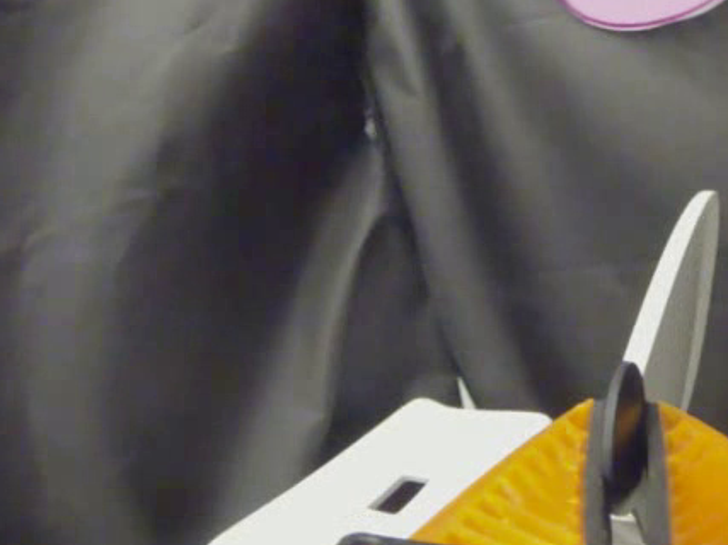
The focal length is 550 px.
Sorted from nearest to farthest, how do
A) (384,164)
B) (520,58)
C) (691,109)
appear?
(691,109)
(520,58)
(384,164)

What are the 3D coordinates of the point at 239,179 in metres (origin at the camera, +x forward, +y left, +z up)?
(0.589, 0.143, 0.103)

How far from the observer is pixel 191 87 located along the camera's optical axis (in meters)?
0.562

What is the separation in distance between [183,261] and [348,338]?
216 millimetres

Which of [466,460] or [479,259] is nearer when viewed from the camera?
[466,460]

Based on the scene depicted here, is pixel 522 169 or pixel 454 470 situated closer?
pixel 454 470

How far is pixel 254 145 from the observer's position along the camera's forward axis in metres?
0.602

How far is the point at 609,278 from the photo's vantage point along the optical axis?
1.871ft

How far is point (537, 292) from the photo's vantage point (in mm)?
638

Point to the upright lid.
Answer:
(676, 310)

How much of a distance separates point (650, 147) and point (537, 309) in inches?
10.37

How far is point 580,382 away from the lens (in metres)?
0.637

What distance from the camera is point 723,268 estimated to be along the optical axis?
476mm

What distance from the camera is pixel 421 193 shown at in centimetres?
67.8

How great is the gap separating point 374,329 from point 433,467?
214mm

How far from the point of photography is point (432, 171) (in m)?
0.664

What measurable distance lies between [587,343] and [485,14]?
480 millimetres

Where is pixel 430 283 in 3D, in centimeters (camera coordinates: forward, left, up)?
(71.0, -8.6, -1.5)
